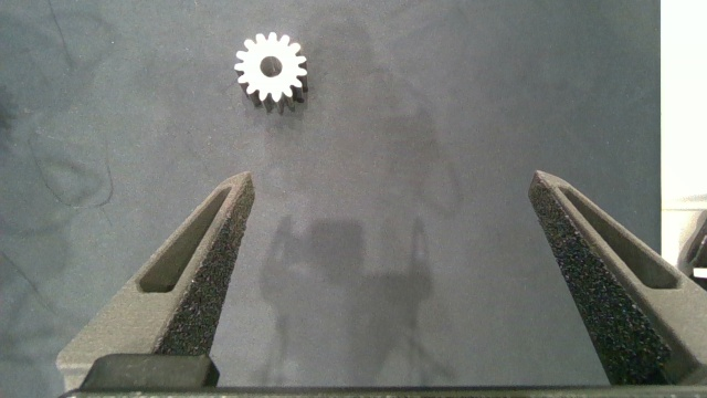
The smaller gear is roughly 2 inches across.
